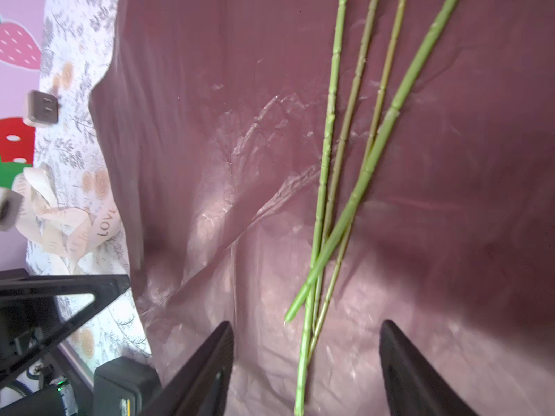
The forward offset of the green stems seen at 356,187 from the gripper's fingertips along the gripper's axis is 70 millimetres.
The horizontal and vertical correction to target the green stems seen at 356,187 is 32 millimetres to the right and 31 millimetres up.
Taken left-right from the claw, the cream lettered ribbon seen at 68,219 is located 346 millimetres to the left.
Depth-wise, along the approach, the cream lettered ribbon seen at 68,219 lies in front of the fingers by 236 millimetres.
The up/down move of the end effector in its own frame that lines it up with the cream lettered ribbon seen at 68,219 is 87 millimetres down.
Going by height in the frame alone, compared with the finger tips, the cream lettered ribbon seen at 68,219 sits higher.
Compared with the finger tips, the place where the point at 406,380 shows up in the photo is lower.
